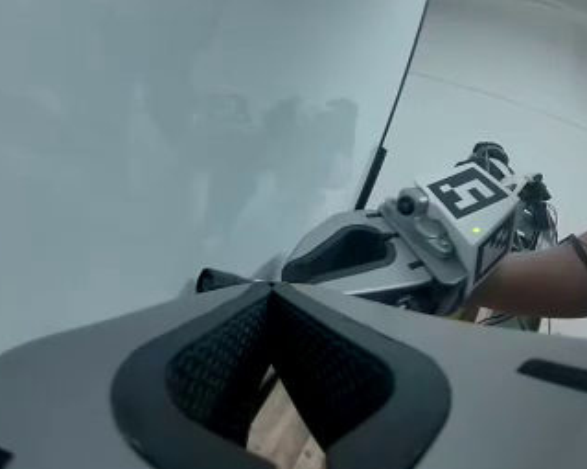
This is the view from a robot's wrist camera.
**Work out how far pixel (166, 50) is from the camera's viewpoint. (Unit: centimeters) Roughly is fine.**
7 centimetres

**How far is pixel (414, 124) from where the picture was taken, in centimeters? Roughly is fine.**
181 centimetres

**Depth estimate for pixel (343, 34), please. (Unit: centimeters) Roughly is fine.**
19 centimetres

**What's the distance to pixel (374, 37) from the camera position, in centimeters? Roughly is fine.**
26 centimetres

